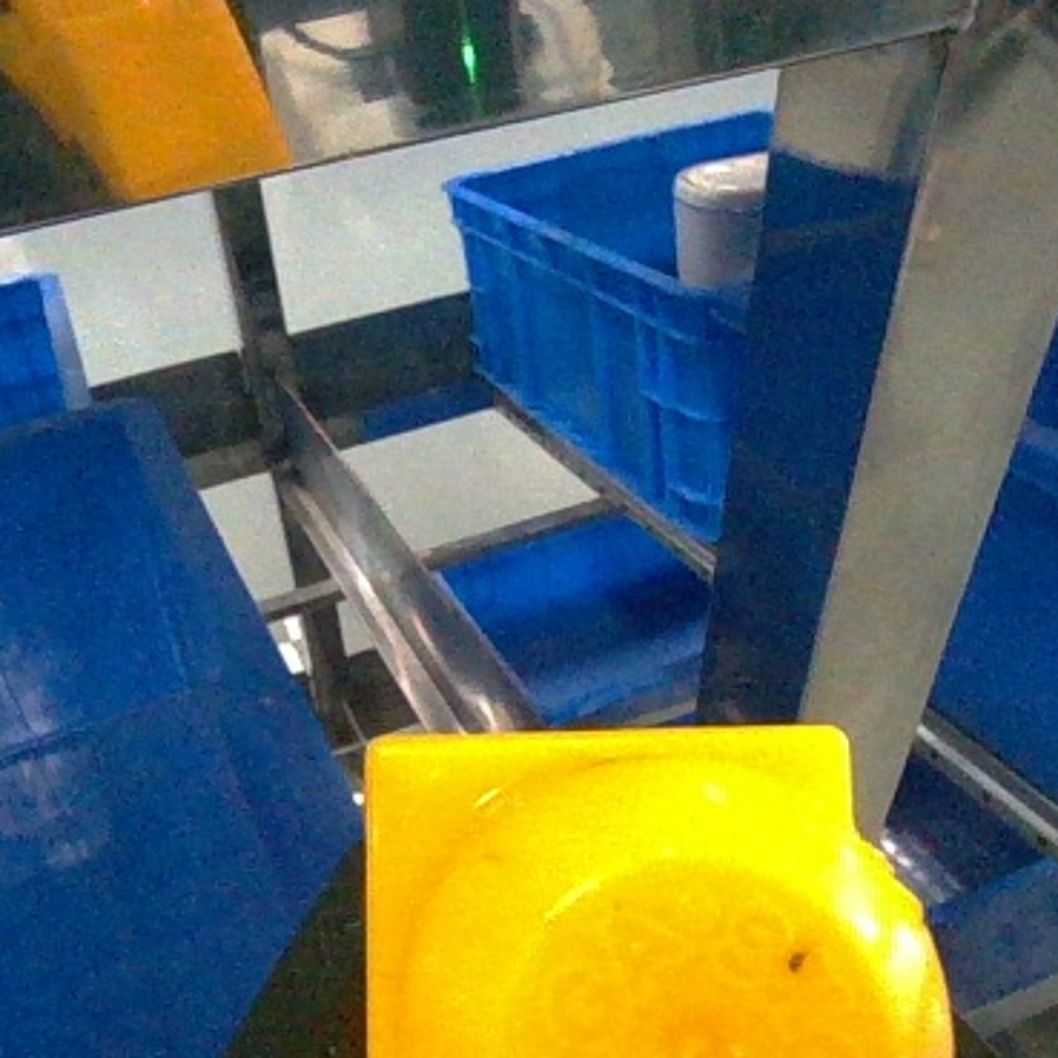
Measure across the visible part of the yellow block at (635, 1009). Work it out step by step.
Real size ≈ 3.5 cm
Opposite edges: (368, 1009), (950, 1009)
Size in pixels = 950 - 368 = 582 px
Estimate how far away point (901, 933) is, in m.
0.064
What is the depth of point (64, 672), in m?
0.586
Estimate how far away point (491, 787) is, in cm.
7.7
